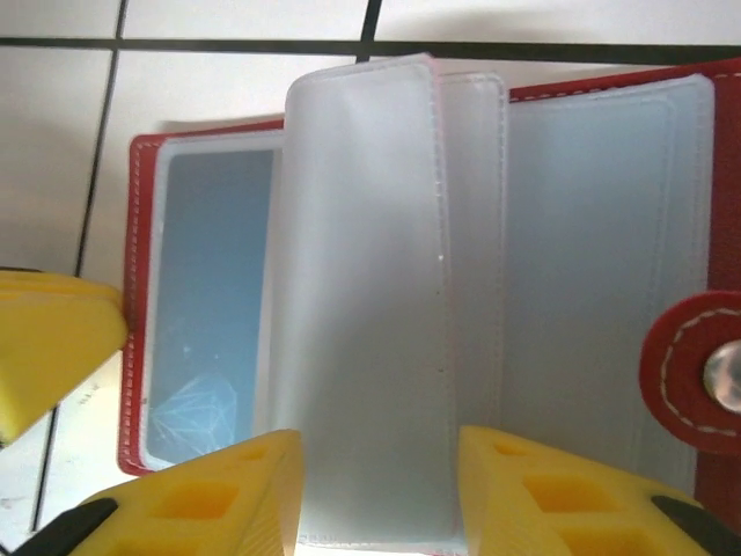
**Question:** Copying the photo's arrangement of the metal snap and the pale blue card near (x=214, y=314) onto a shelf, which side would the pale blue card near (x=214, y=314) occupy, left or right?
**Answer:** left

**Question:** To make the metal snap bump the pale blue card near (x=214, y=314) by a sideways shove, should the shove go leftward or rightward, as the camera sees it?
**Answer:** leftward

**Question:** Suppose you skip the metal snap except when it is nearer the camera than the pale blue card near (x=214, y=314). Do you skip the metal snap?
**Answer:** no

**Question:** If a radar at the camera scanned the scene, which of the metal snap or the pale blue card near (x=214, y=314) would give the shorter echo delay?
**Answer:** the metal snap

